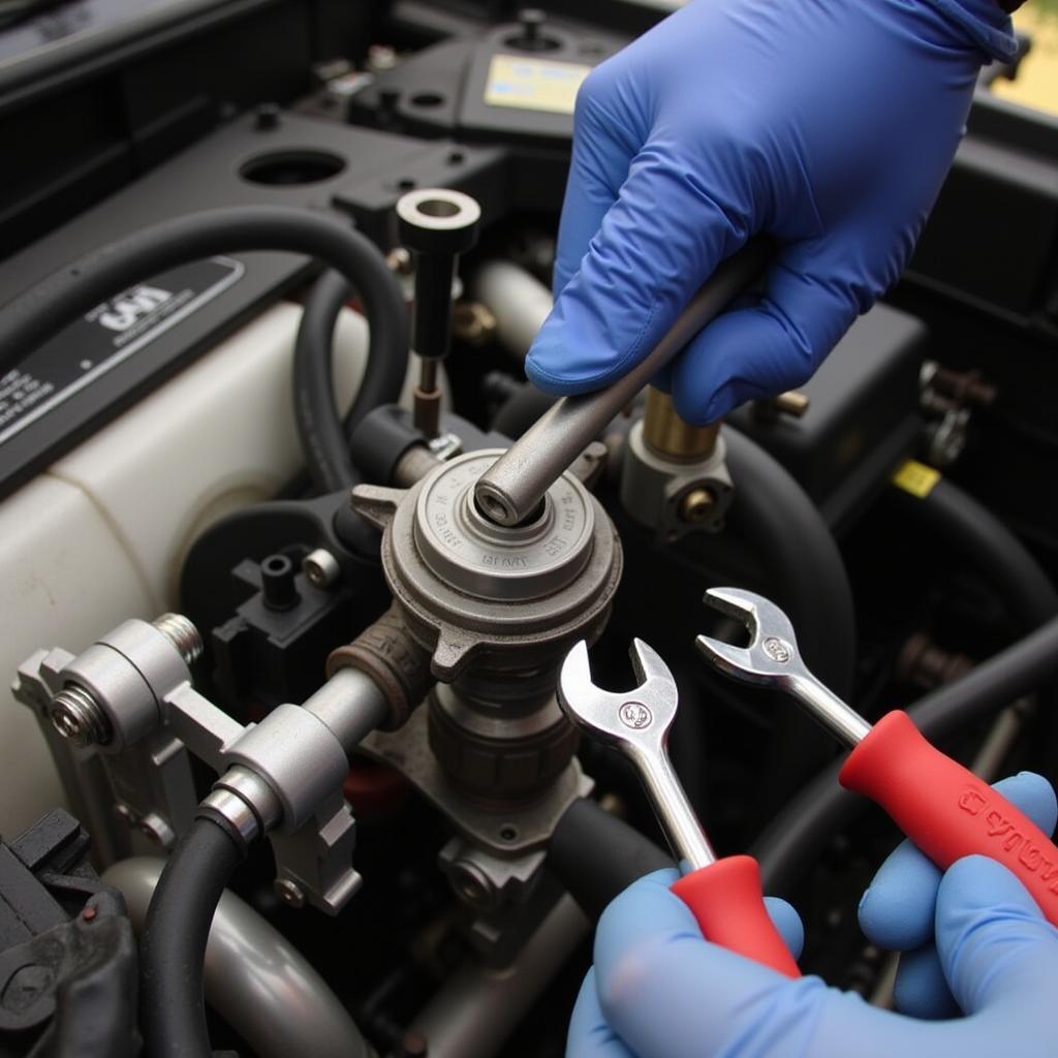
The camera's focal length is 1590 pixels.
Let me know the depth of the metal tool shaft near [601, 404]. [cm] A rough figure will do. Leave out the unit. Answer: 48
Distance from the metal clamp near [182, 722] to the black rubber hose near [321, 376] (cm)? A rough figure will do. Leave out the unit. Answer: 17
